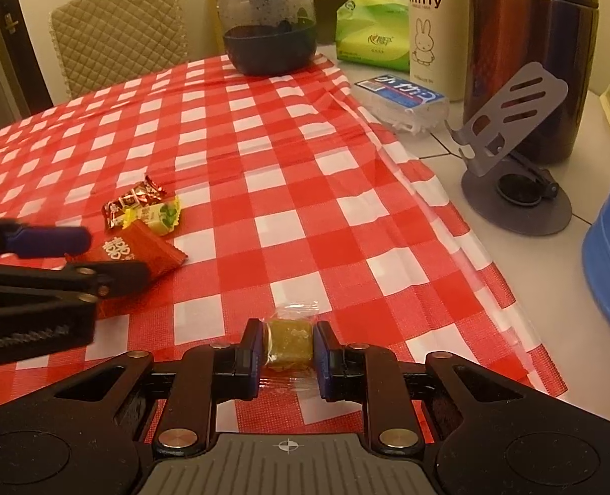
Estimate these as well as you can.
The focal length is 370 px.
- camera to the point at (491, 356) longer than camera to the dark lidded jar @ (268, 14)? Yes or no?
= no
- depth of the point at (461, 297)
Give it in cm. Roughly is fine. Number only.
= 19
- What's the z-distance of the point at (255, 86) from the camera, in cm? Roughly is fine. Number only.
= 43
- Not the pixel distance, the real one: how far is the dark lidded jar @ (268, 14) from the point at (577, 205), in cm? Roughly is fine. Number only.
= 39
- farther from camera: the point at (215, 301) than the point at (577, 205)? Yes or no?
= no
- How far does the point at (465, 242) sit from the point at (504, 135), in cm? Roughly is fine. Number only.
= 7
